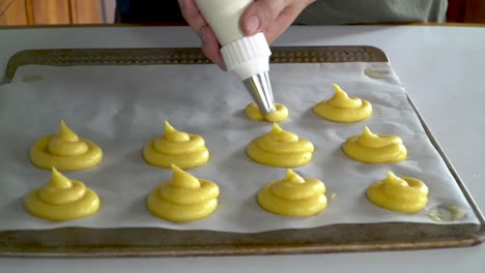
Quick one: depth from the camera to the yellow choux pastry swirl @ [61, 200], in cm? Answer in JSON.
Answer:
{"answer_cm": 87.7}
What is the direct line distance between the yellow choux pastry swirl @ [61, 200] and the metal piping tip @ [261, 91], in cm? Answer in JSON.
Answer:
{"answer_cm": 23.5}
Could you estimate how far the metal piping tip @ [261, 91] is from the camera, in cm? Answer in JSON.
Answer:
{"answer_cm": 100.3}
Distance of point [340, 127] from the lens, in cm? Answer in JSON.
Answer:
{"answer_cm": 103.1}
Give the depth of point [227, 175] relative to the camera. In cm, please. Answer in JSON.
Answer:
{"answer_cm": 94.2}
